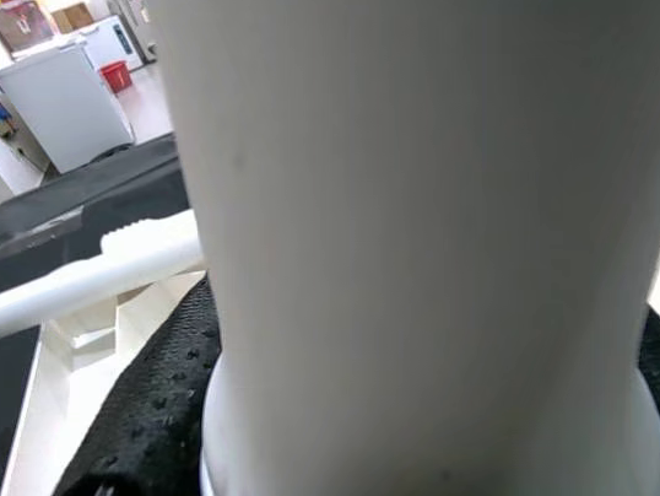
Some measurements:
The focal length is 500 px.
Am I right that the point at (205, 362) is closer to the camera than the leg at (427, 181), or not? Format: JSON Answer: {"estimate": false}
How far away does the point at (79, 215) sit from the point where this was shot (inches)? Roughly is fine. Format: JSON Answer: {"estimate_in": 20}
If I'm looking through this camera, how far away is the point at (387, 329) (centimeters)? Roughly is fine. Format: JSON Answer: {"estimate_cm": 5}
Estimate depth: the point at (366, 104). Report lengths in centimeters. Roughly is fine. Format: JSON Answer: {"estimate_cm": 4}
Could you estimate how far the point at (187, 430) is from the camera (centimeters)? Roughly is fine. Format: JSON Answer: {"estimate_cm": 7}
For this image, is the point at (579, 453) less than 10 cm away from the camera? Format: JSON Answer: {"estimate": true}
